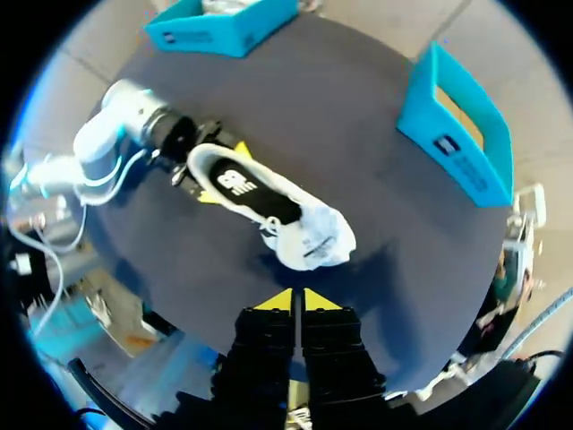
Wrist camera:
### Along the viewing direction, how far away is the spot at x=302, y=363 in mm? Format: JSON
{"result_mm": 345}

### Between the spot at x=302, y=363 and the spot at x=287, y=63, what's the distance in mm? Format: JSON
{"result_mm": 702}

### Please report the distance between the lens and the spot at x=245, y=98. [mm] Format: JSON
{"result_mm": 326}

